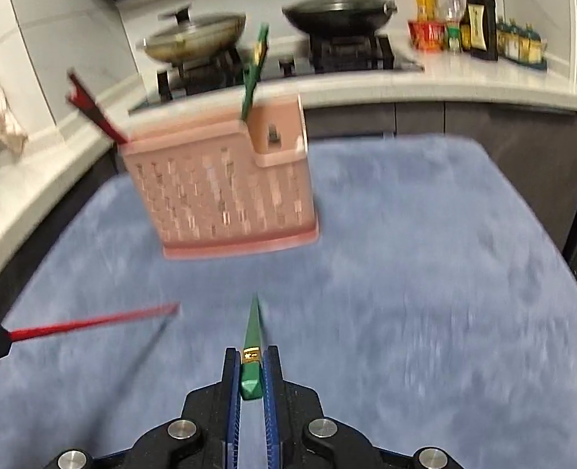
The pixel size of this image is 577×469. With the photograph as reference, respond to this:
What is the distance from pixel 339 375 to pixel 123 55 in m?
1.299

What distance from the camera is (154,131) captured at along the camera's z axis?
0.365 m

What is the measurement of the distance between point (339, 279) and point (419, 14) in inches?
45.29

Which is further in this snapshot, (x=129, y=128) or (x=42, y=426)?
(x=129, y=128)

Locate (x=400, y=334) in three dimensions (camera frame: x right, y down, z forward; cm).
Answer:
(9.5, 8.2, 28.0)

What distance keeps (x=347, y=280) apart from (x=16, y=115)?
941 mm

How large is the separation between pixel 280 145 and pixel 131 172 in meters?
0.161

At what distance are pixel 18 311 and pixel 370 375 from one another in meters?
0.445

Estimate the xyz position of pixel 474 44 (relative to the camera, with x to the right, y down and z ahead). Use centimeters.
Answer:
(57.9, -59.2, 87.2)

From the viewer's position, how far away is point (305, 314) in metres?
0.312

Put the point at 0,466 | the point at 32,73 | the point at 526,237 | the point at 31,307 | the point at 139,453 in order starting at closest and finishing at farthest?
1. the point at 139,453
2. the point at 0,466
3. the point at 526,237
4. the point at 31,307
5. the point at 32,73

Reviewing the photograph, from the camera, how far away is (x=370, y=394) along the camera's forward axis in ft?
0.795

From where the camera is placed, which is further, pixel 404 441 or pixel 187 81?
pixel 187 81

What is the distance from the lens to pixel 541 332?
9.92 inches

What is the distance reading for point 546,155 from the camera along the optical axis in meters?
0.750

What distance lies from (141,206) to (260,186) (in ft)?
0.860

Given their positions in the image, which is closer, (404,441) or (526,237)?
(404,441)

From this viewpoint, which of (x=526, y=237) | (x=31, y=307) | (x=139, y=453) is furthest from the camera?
(x=31, y=307)

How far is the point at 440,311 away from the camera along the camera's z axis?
291 millimetres

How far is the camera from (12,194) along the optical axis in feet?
1.879

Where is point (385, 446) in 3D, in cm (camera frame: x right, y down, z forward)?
(7.0, 14.2, 20.7)

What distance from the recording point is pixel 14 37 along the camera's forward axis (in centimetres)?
58.3

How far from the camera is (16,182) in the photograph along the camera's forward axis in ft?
2.082
